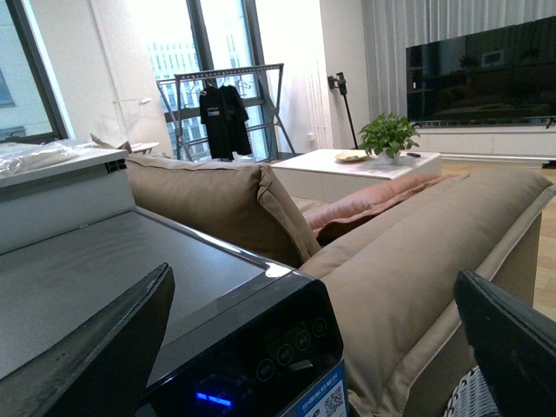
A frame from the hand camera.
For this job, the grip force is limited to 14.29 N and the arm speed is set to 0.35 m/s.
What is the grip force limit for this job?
14.29 N
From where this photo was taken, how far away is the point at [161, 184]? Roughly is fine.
969 millimetres
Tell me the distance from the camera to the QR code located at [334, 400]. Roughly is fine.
362 millimetres
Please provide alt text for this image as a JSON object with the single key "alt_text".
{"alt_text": "A tilted view between two dark gripper fingers, showing a beige sofa, a glossy black control panel with a blue light, a potted plant on a white table, and a wall-mounted television."}
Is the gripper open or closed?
The gripper is open.
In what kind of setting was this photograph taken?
A living room
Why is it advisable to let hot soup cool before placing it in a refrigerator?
Hot soup can raise the temperature inside the refrigerator and warm the other food stored there.
